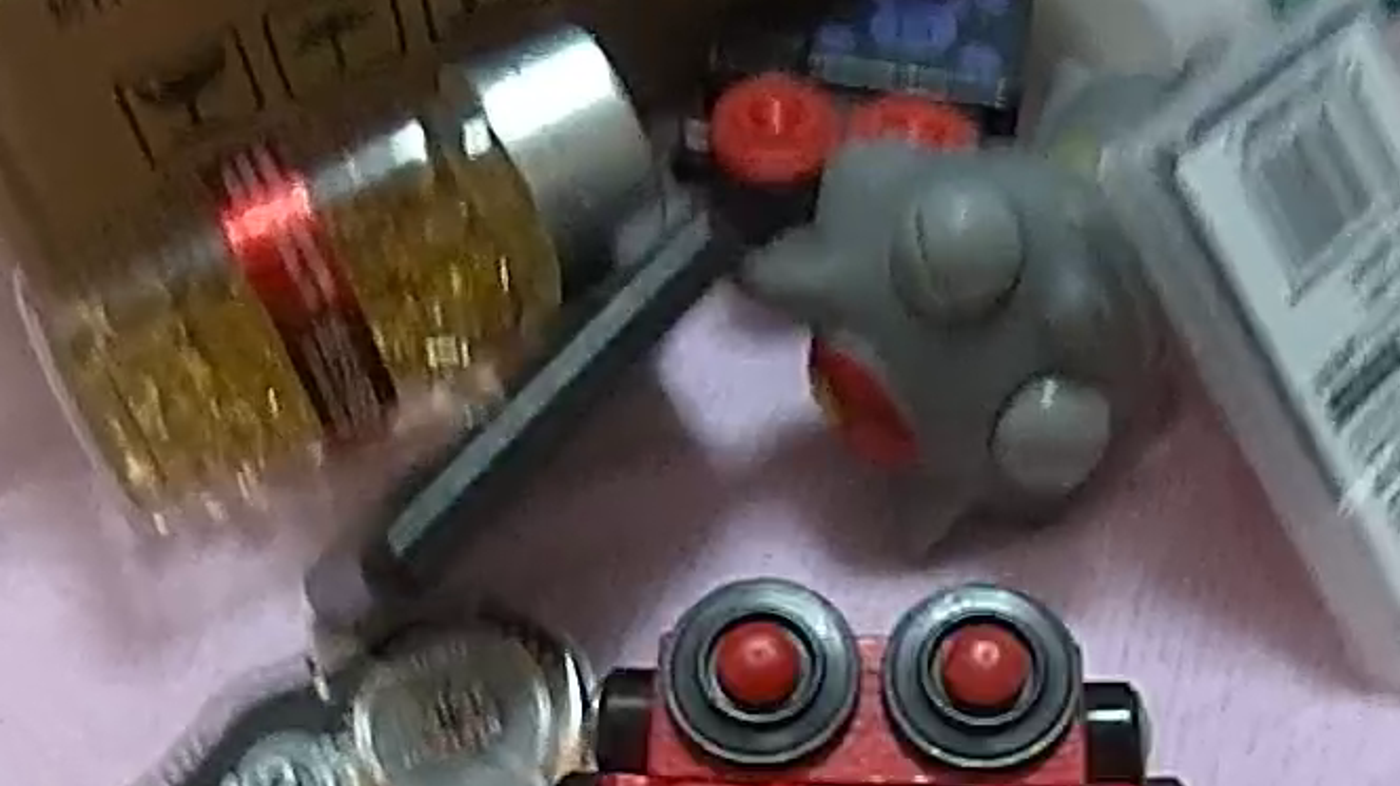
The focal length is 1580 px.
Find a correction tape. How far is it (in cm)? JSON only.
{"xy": [348, 774], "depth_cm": 19.5}
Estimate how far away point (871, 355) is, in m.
0.20
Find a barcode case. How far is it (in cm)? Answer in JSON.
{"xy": [1382, 331], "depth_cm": 20.8}
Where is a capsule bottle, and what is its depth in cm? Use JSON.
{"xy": [327, 289], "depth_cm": 20.2}
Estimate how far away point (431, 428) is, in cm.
23.3
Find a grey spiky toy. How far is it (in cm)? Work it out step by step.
Pixel: (981, 352)
Edge pixels: (829, 167), (1114, 451)
Size in pixels = sqrt((1114 - 829)**2 + (451 - 167)**2) = 402 px
Real size ~ 5.4 cm
Depth = focal length * real size / size in pixels = 1580 * 5.4 / 402 = 21.2 cm
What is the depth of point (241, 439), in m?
0.21
